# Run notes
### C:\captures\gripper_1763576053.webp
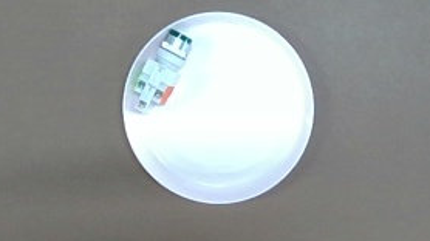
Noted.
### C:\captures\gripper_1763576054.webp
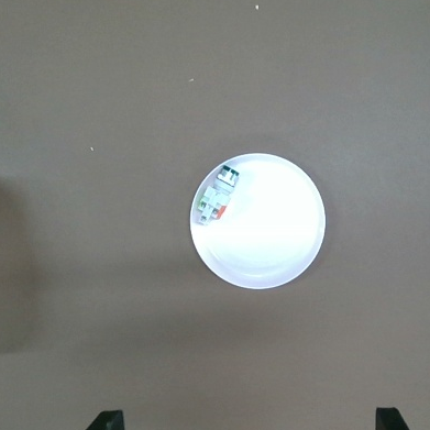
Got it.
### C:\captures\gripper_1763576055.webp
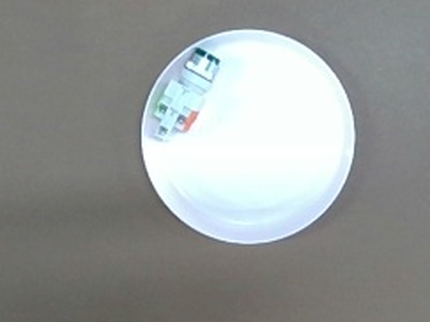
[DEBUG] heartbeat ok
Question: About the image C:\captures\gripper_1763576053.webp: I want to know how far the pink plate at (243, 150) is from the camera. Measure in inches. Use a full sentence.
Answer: In camera coordinates, the pink plate at (243, 150) has a depth of 23.5 in.

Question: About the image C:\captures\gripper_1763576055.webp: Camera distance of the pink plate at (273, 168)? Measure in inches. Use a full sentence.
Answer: The camera is separated from the pink plate at (273, 168) by 23.9 in.

